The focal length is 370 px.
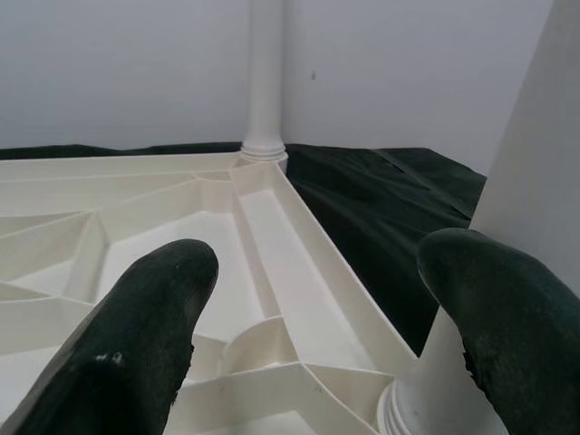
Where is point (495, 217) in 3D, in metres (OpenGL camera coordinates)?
(0.055, -0.001, -0.099)

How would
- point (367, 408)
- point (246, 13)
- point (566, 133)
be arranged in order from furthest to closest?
point (246, 13) → point (367, 408) → point (566, 133)

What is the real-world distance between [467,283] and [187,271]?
0.201 feet

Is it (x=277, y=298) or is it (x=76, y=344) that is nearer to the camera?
(x=76, y=344)

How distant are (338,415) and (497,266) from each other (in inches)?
4.20

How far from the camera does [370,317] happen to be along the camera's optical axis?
0.672 feet

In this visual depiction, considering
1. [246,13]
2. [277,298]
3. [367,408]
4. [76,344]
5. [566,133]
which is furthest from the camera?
[246,13]

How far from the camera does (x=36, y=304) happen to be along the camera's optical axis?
0.628 feet

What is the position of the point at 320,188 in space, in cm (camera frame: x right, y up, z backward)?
(3.7, 2.9, -44.7)

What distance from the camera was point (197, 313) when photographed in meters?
0.08

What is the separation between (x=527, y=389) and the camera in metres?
0.06

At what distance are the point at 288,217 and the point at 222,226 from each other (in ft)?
0.21

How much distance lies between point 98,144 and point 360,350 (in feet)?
1.20

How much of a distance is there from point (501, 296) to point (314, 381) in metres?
0.11

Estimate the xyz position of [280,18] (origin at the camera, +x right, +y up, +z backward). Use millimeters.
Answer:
(-11, 217, -409)

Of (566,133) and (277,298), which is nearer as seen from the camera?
(566,133)

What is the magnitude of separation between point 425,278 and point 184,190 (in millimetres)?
291

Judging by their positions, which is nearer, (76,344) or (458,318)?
(76,344)

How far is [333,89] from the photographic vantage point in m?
0.45

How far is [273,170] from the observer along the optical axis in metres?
0.40

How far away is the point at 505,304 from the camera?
0.230ft

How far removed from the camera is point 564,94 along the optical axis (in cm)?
8.0

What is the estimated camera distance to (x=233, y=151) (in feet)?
1.46
